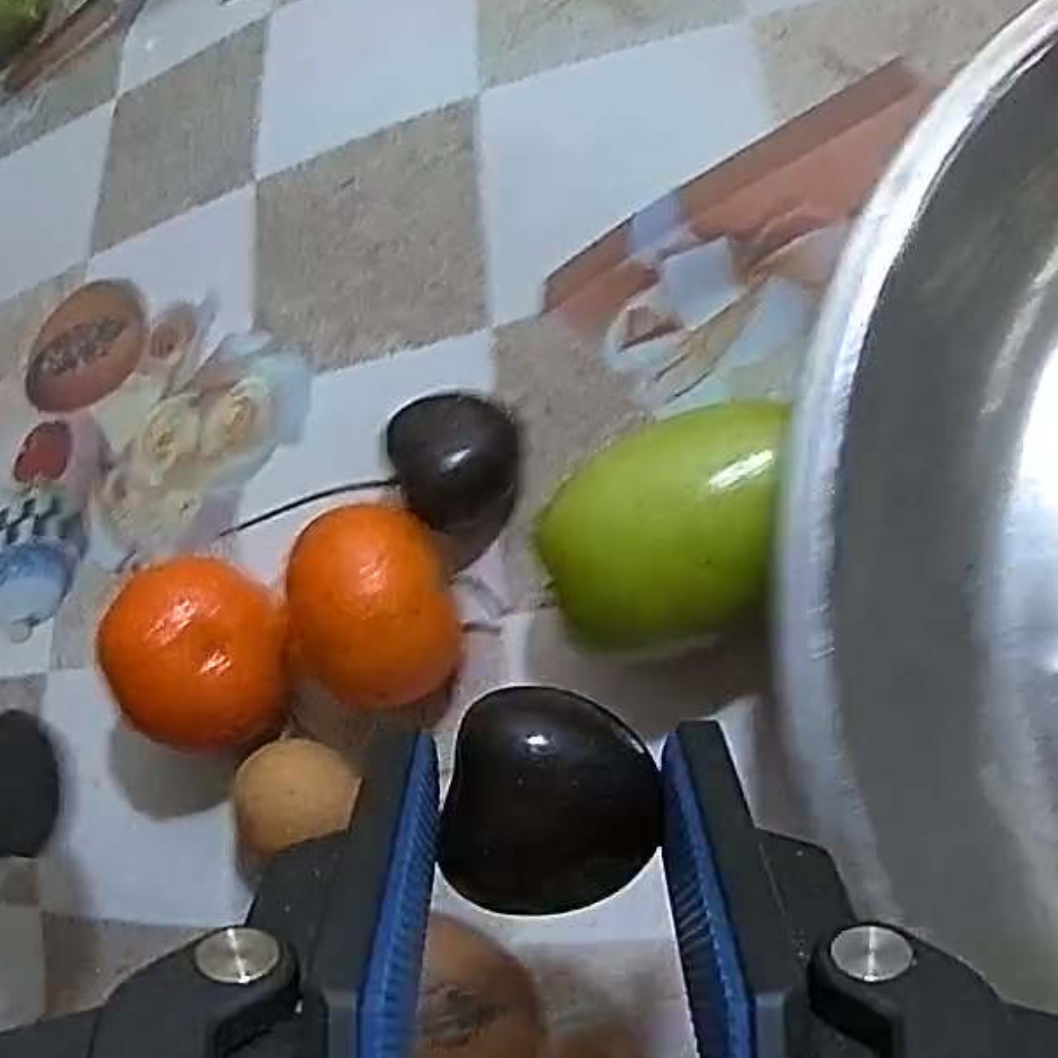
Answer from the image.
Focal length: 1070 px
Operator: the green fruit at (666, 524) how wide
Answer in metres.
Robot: 0.039 m
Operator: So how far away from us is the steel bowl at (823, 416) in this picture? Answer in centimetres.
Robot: 15.2 cm
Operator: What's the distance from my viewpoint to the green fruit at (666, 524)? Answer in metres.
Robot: 0.158 m
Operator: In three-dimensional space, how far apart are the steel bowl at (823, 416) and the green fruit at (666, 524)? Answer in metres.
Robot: 0.028 m
